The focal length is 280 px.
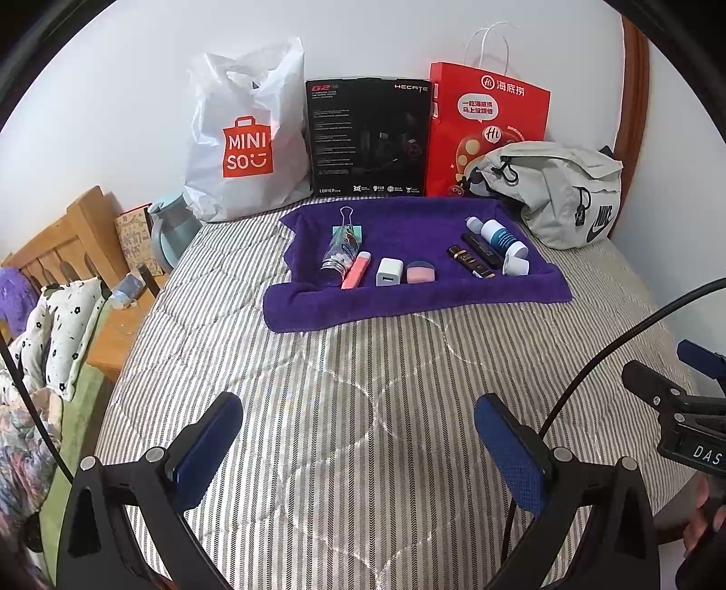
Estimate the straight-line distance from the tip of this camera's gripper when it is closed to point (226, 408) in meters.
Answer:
0.063

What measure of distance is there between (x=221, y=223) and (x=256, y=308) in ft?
0.867

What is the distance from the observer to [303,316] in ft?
0.931

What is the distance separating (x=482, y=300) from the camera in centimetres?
31.0

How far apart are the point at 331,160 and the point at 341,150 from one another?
0.090ft

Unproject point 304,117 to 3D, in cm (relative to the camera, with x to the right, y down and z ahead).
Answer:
(-9.5, -34.2, 38.8)

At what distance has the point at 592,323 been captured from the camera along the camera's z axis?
11.28 inches

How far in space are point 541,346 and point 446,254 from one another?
0.596ft

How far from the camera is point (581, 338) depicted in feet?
0.893

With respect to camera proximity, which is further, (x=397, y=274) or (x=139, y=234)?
(x=139, y=234)

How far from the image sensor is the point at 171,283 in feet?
1.199

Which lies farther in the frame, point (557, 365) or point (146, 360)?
point (146, 360)

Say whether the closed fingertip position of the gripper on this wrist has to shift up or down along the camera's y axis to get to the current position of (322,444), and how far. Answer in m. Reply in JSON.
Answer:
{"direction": "down", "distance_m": 0.074}

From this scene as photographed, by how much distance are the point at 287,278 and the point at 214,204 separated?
0.785 ft

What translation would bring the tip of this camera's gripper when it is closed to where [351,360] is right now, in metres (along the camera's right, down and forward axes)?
(-0.007, 0.010, 0.143)

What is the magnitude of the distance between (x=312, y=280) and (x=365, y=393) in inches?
5.95

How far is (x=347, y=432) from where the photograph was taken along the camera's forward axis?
223 millimetres

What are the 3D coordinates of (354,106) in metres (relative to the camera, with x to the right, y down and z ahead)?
(-0.008, -0.347, 0.371)

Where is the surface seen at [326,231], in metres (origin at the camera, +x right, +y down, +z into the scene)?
(-0.050, -0.127, 0.411)

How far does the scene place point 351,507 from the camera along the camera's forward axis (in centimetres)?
18.0

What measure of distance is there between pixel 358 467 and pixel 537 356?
0.222 meters

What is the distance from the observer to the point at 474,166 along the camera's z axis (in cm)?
42.1

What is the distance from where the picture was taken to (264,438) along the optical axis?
21.9cm

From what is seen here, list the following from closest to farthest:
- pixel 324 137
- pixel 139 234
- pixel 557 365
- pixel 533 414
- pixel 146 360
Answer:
1. pixel 533 414
2. pixel 557 365
3. pixel 146 360
4. pixel 324 137
5. pixel 139 234

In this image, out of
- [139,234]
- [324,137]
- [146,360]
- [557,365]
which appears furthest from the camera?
[139,234]

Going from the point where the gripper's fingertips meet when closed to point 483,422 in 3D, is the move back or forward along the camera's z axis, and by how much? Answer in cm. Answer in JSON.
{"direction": "back", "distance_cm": 3.2}

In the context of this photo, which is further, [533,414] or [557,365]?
[557,365]
